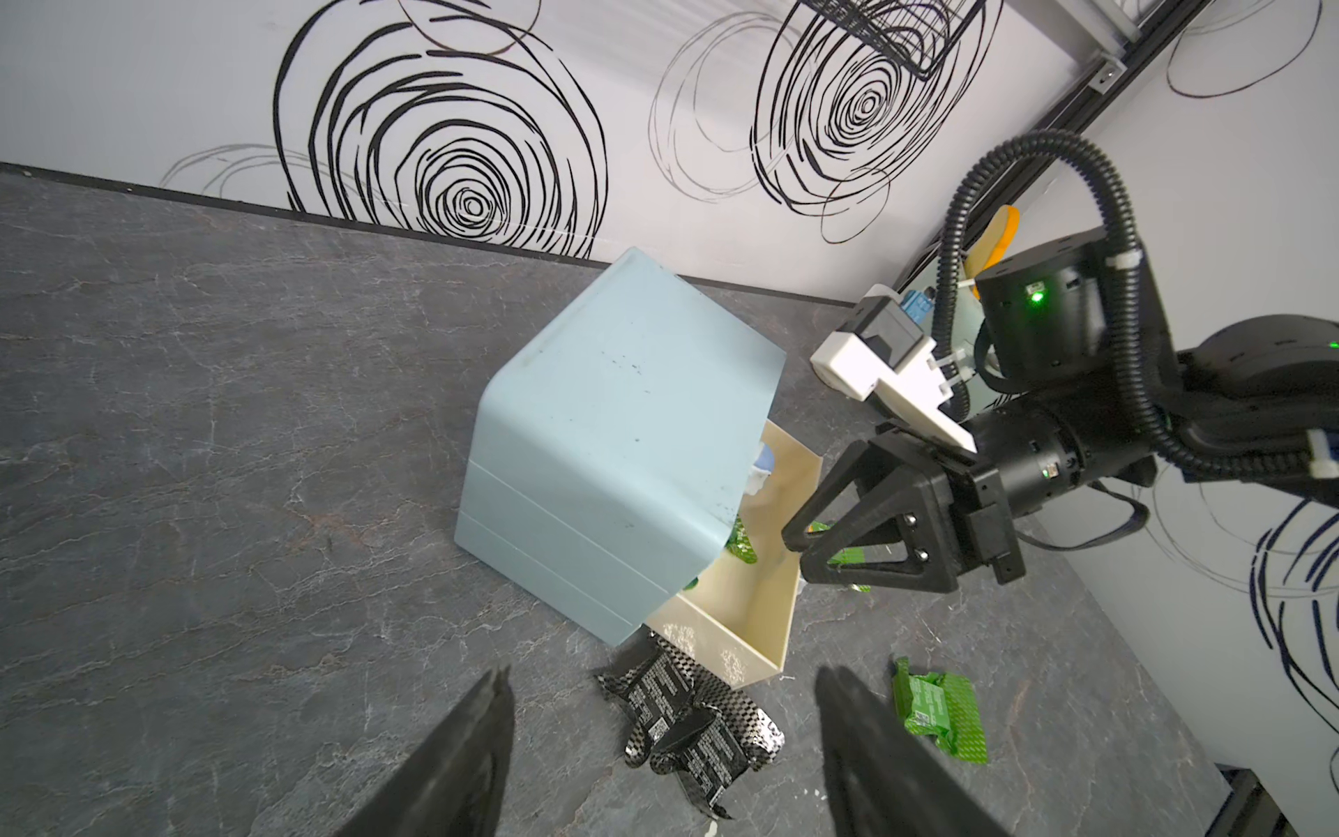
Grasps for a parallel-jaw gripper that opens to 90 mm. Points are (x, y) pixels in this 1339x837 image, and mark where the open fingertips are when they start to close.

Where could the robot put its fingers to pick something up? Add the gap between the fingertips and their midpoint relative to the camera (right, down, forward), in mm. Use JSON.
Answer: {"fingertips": [[907, 651], [959, 776]], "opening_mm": 90, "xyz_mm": [232, 234, 408]}

